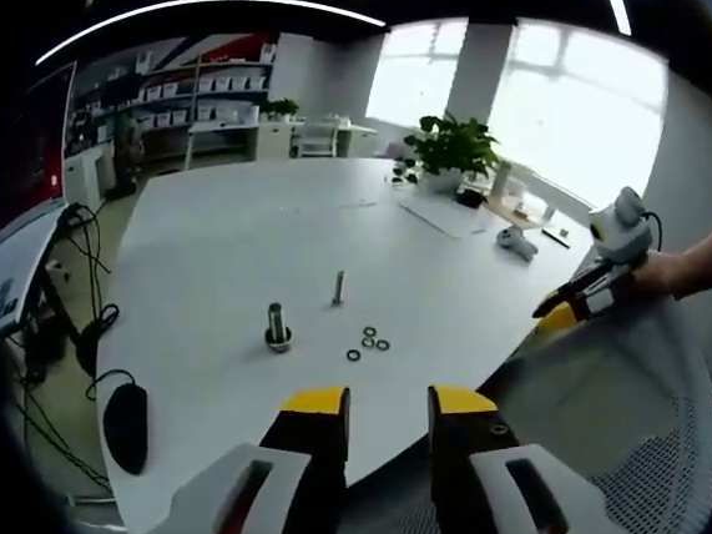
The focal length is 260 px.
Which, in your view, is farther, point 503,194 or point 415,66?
point 415,66

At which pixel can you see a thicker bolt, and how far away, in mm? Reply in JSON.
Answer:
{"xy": [276, 328], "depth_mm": 308}

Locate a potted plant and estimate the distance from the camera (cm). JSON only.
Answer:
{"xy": [459, 145], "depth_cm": 94.8}

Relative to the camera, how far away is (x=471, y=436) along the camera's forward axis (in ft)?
0.209

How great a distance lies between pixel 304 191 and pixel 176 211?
0.415 metres

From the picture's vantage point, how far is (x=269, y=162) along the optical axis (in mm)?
1078

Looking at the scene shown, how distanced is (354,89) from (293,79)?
4.995ft

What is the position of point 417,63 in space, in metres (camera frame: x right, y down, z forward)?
(0.851, -3.207, 3.134)

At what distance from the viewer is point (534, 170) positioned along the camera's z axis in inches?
80.94

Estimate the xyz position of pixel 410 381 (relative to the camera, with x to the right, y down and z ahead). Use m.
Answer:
(0.069, 0.149, 0.315)

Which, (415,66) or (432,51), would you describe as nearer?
(432,51)

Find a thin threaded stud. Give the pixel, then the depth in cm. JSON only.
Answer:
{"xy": [338, 288], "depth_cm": 40.0}

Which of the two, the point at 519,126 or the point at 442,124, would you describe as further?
the point at 519,126

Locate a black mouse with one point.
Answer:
(126, 427)

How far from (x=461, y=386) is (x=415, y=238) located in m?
0.413

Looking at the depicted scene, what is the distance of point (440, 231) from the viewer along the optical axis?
2.351 feet

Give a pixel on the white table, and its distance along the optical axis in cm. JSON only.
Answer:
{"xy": [220, 242], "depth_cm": 51.5}

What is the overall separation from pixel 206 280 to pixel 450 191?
1014 millimetres

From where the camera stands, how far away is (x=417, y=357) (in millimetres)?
349

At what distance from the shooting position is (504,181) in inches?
44.66

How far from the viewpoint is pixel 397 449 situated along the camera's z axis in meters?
0.234

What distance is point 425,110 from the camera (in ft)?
10.751
